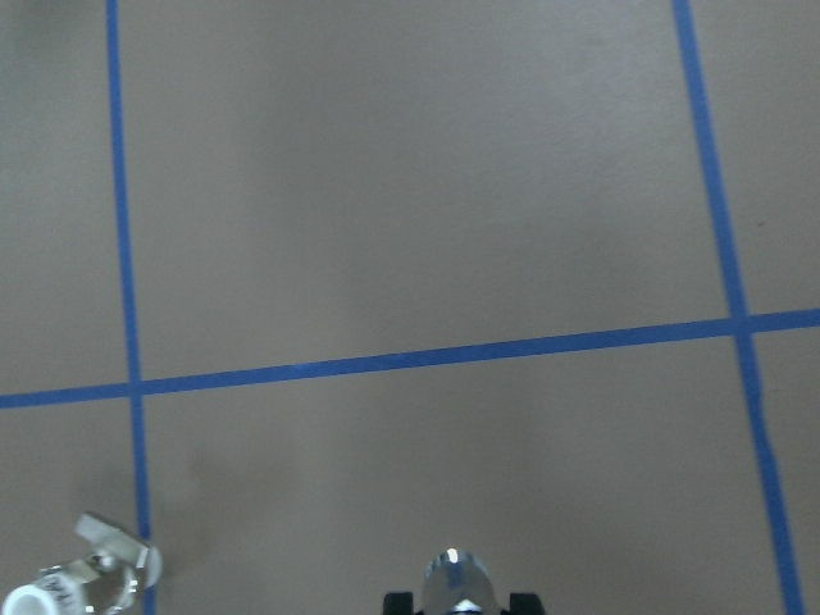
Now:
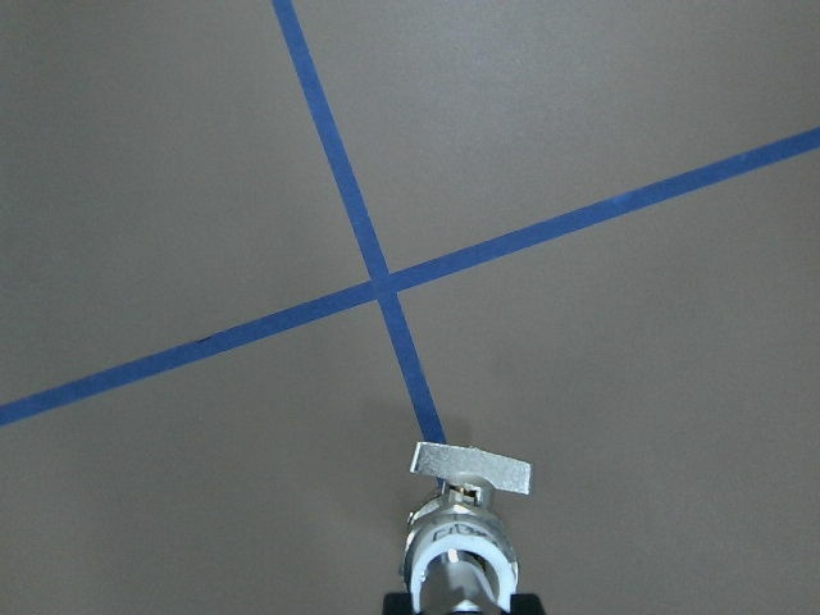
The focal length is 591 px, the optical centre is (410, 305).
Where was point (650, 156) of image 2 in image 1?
[327, 341]
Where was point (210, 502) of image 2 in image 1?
[4, 502]
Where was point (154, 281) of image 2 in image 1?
[5, 347]
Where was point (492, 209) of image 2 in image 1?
[213, 353]
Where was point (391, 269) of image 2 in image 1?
[140, 379]
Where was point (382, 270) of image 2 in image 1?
[137, 377]
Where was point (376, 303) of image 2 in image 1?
[128, 399]
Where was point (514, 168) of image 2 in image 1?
[235, 326]
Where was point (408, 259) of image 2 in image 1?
[152, 374]
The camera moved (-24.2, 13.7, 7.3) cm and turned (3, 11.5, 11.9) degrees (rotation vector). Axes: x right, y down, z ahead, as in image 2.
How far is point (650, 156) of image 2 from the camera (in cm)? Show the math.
Match in image 1: (327, 341)
Lens distortion: small
With the camera's turn undone = (327, 341) rotated by (-3, -11.5, -11.9) degrees = (214, 405)
Parallax in x = 214 - 650 = -436 px
Pixels from centre = 214 - 410 = -196 px
Depth = (focal length * move right - pixels from centre * move ahead) / parallax = (591 * (-24.2) - (-196) * 7.3) / (-436) = (-14302.2 - (-1430.8)) / (-436) = -12871.4 / (-436) = 29.5 cm
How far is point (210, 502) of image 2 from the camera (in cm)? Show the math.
Match in image 1: (4, 502)
Lens distortion: small
With the camera's turn undone = (4, 502) rotated by (-3, -11.5, -11.9) degrees = (-147, 687)
Parallax in x = -147 - 210 = -357 px
Pixels from centre = -147 - 410 = -557 px
Depth = (focal length * move right - pixels from centre * move ahead) / parallax = (591 * (-24.2) - (-557) * 7.3) / (-357) = (-14302.2 - (-4066.1)) / (-357) = -10236.1 / (-357) = 28.7 cm
